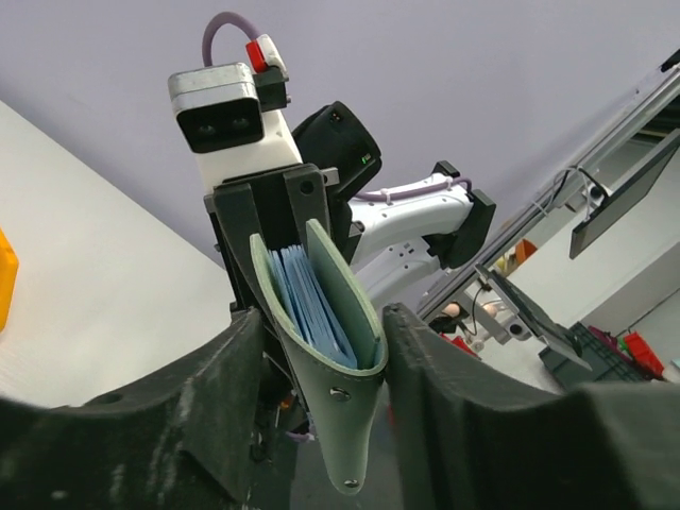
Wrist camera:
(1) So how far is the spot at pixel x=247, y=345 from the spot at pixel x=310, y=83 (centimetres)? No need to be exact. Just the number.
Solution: 73
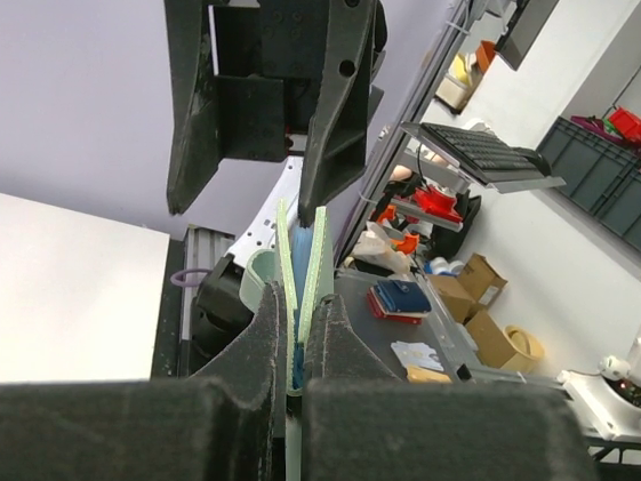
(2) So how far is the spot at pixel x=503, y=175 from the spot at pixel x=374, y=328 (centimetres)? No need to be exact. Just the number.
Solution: 36
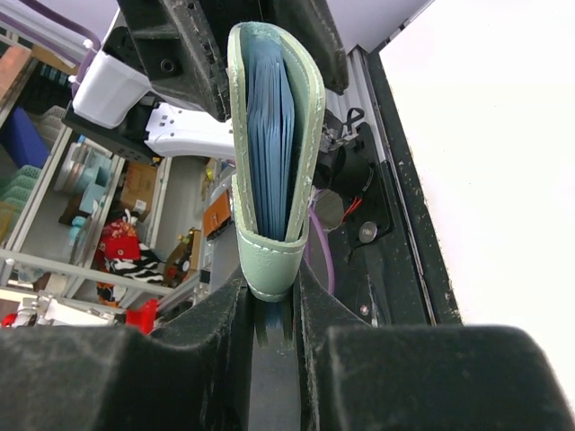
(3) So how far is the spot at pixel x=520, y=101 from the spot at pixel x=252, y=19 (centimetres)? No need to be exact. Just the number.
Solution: 33
